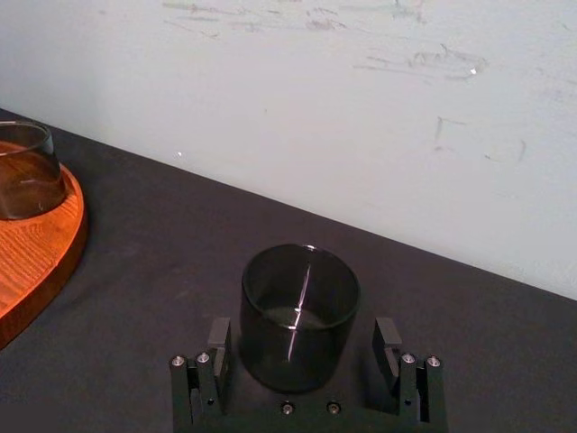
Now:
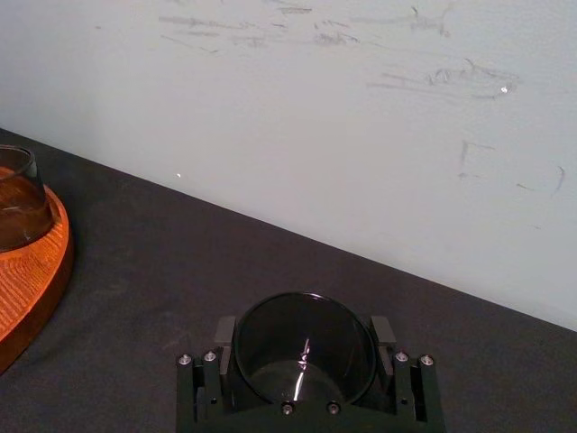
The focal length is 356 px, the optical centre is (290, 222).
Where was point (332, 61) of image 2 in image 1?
[322, 45]
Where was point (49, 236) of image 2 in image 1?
[63, 206]
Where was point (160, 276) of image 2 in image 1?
[167, 240]
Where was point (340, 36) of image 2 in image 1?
[329, 22]
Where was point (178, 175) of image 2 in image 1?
[179, 153]
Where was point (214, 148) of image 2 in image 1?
[213, 126]
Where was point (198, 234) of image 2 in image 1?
[200, 206]
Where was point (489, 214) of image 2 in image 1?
[462, 183]
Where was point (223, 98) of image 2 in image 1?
[222, 79]
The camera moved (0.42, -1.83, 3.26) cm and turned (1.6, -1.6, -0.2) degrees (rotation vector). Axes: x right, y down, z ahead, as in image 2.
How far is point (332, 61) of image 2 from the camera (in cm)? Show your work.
Same point in image 1: (322, 45)
Lens distortion: small
Without the rotation = (322, 45) rotated by (-1.6, 1.6, 0.2) degrees = (332, 57)
Shift in y = 57 - 61 = -4 px, too small to triangulate
Depth by eye ≈ 26.8 cm
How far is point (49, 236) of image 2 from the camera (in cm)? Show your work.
Same point in image 1: (63, 206)
Lens distortion: small
Without the rotation = (63, 206) rotated by (-1.6, 1.6, 0.2) degrees = (77, 215)
Shift in x = 77 - 49 = 28 px
Pixels from centre = 77 - 290 = -213 px
Depth = (focal length · move right - pixels from centre · move ahead) / shift = (356 · 0.42 - (-213) · 3.26) / 28 = (149.52 - (-694.38)) / 28 = 843.9 / 28 = 30.1 cm
